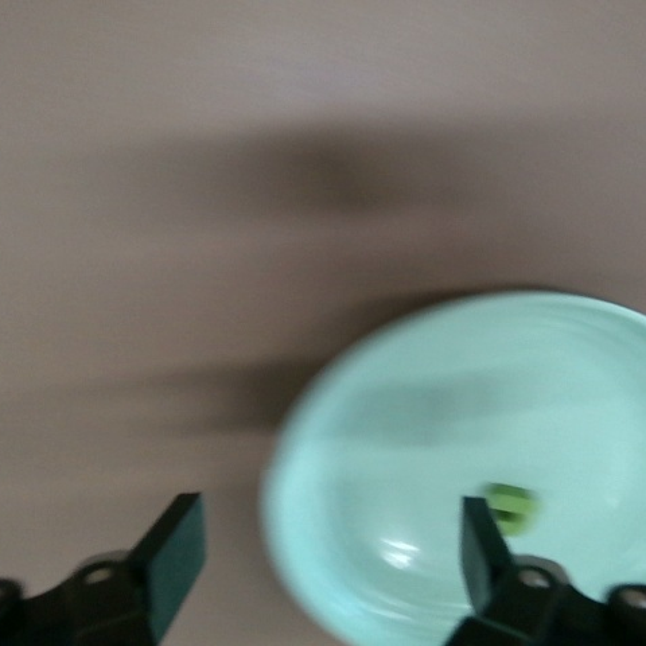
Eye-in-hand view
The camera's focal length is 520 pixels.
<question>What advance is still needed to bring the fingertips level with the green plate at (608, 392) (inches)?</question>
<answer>Around 2.2 inches to go.</answer>
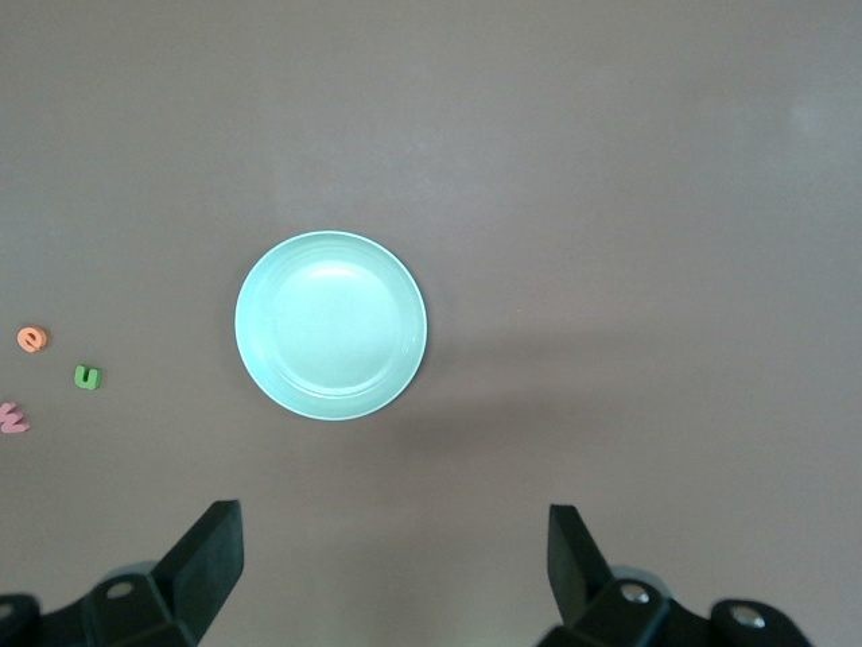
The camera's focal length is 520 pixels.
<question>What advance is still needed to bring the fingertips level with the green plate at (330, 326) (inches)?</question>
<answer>Around 15.8 inches to go.</answer>
